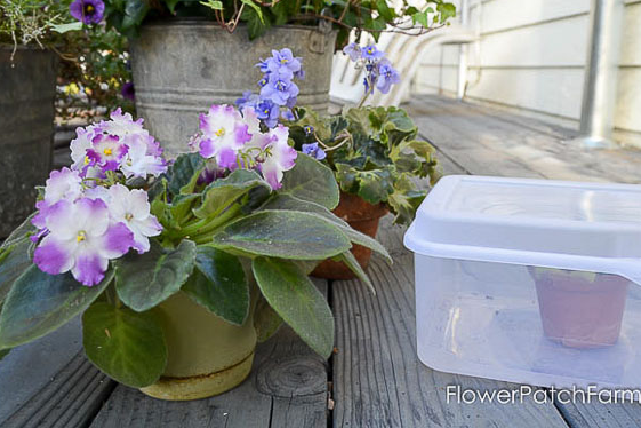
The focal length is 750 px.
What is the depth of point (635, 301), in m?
0.713
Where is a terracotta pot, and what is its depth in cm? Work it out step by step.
Pixel: (581, 307)
Edges: (537, 293), (622, 319)
Span in pixels = √((622 − 537)² + (319 − 293)²) = 89 px
Real span ≈ 8.4 cm
Depth = focal length × real span ÷ span in pixels = 750 × 8.4 ÷ 89 = 70.8 cm
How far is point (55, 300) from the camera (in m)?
0.576
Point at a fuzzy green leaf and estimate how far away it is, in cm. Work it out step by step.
Pixel: (283, 236)
Edges: (217, 234), (350, 240)
Span in pixels = √((350 − 217)² + (240 − 234)²) = 133 px
Real span ≈ 11.0 cm
Depth = focal length × real span ÷ span in pixels = 750 × 11.0 ÷ 133 = 62.0 cm
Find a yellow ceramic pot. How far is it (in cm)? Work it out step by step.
Pixel: (201, 351)
Edges: (183, 399), (215, 315)
Span in pixels = √((215 − 183)² + (399 − 315)²) = 90 px
Real span ≈ 8.0 cm
Depth = focal length × real span ÷ span in pixels = 750 × 8.0 ÷ 90 = 66.7 cm
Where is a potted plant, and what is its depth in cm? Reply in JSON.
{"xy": [168, 256], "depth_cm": 61.0}
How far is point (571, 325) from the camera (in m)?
0.718
